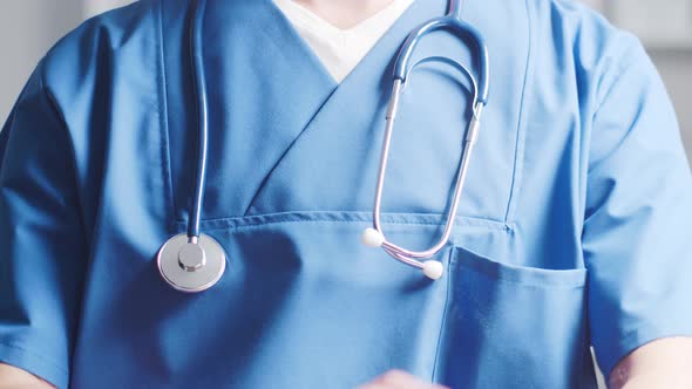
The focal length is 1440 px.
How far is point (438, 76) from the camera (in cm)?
101.1
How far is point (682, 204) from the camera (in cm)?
100.4
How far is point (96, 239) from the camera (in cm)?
98.5
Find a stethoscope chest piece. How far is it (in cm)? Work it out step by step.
Position in the image: (191, 263)
Edges: (156, 261), (225, 264)
Size in pixels = √((225 − 156)² + (264 − 261)²) = 69 px
Real size ≈ 4.6 cm
Depth = focal length × real size ÷ size in pixels = 1440 × 4.6 ÷ 69 = 96.0 cm
